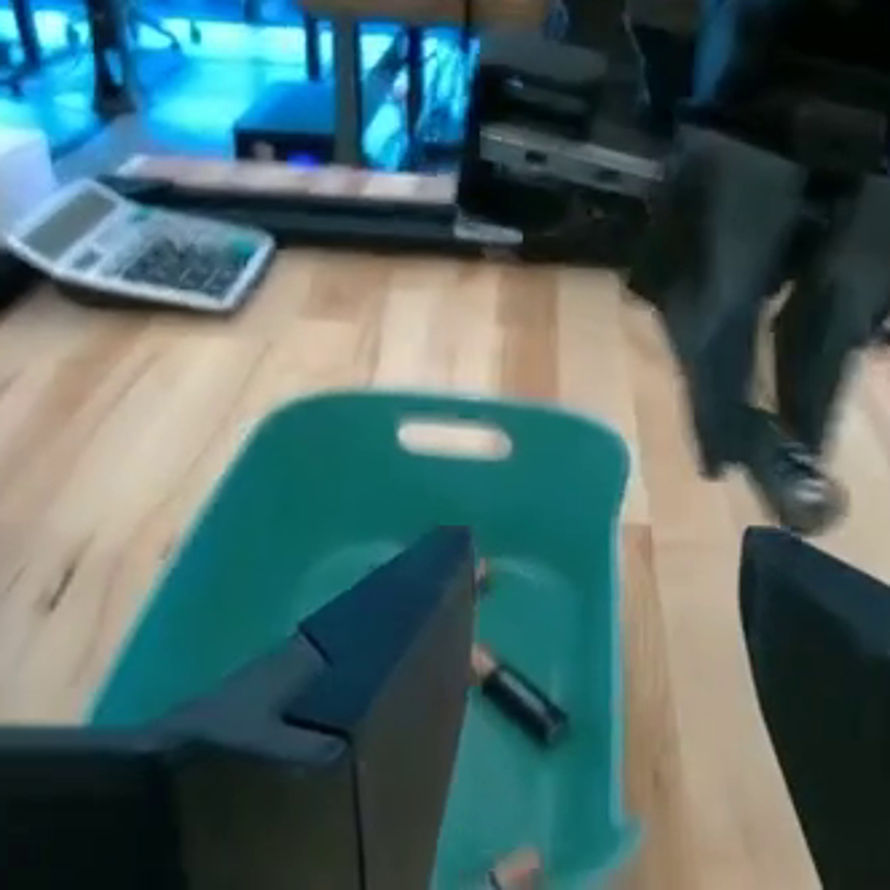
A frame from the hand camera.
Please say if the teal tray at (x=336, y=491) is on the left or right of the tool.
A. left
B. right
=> A. left
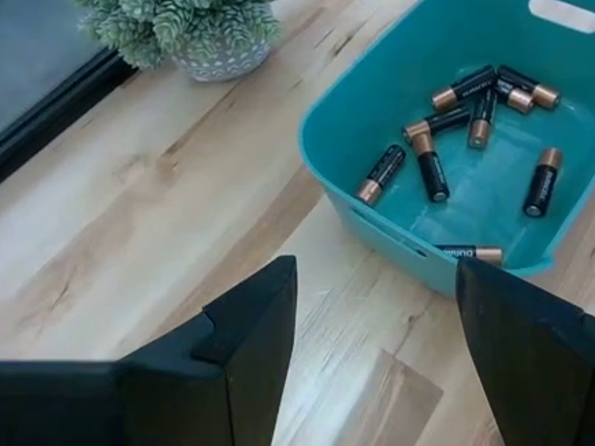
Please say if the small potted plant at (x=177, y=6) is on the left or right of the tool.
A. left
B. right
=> A. left
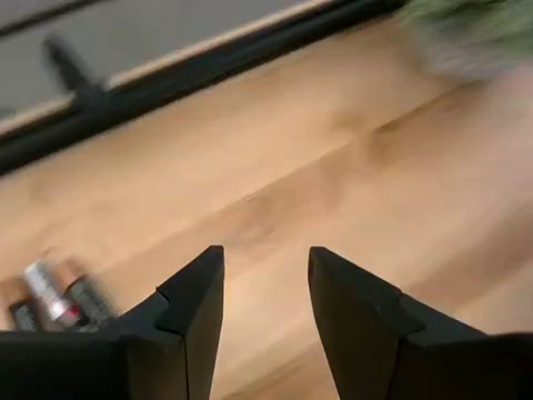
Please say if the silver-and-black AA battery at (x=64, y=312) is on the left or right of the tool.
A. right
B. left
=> B. left
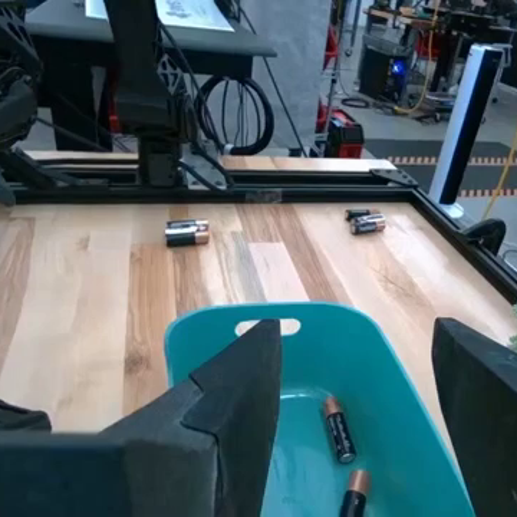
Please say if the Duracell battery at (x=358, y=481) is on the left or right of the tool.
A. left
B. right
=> B. right
